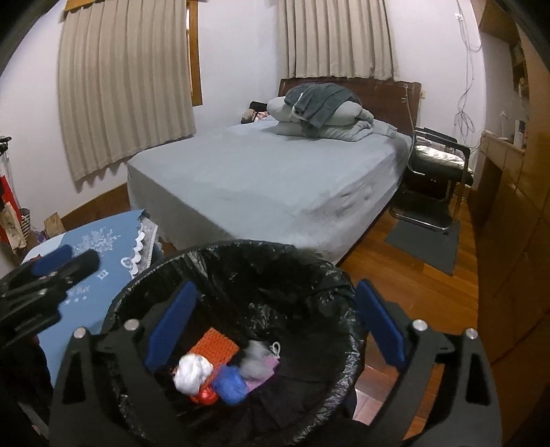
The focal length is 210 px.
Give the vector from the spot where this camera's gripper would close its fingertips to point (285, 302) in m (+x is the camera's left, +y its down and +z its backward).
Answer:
(-0.014, 0.095, -0.218)

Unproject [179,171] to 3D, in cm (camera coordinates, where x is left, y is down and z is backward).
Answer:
(46.2, -26.3, -91.1)

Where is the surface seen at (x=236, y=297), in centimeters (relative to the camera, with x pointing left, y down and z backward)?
(7.3, 13.1, -36.5)

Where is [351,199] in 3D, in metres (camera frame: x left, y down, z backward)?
(-0.296, -0.104, -0.790)

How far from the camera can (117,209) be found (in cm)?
180.4

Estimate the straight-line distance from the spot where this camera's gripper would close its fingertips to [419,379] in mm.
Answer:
99

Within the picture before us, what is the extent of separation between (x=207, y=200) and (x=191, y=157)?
59.8 centimetres

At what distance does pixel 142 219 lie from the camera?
0.504 metres

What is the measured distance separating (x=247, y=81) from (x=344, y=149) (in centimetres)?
232.9

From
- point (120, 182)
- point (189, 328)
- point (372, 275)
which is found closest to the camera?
point (189, 328)

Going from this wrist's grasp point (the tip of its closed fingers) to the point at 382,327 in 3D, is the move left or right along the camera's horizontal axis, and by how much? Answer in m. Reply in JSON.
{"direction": "right", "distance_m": 0.050}

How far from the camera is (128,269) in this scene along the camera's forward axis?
342mm

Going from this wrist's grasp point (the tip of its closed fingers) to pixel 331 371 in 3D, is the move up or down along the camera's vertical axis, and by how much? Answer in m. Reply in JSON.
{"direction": "down", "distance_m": 0.110}

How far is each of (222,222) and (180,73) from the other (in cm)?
227.5

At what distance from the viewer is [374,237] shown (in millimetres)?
1153

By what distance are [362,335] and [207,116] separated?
2821mm

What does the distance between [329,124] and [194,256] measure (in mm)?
1288

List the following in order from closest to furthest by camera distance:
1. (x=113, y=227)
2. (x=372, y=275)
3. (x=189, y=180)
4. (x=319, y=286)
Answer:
(x=319, y=286) → (x=113, y=227) → (x=189, y=180) → (x=372, y=275)

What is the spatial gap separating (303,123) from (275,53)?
194.1 centimetres

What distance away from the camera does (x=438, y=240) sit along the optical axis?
1.068 meters

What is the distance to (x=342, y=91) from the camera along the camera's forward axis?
121.0 centimetres

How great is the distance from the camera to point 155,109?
68.37 inches

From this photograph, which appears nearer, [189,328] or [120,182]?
[189,328]

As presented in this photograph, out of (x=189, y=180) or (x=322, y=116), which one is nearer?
(x=189, y=180)

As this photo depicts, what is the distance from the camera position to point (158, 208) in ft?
3.378

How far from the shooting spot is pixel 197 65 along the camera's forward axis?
188.0cm
